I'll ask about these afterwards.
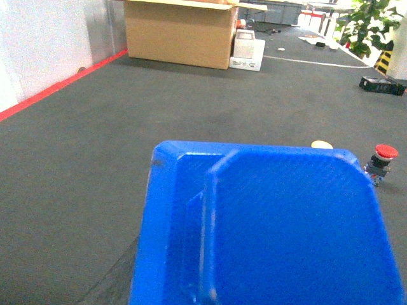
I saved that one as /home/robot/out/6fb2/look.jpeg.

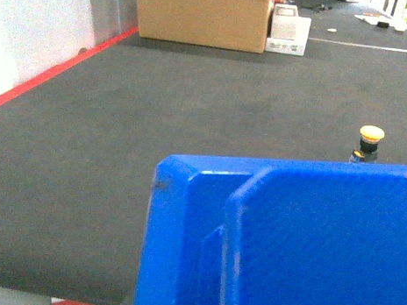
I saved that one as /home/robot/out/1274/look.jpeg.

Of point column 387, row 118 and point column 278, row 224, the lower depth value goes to point column 278, row 224.
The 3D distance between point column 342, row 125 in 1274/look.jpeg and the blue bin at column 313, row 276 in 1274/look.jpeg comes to 801 mm.
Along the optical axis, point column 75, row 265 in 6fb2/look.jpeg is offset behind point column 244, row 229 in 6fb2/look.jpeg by 285 mm.
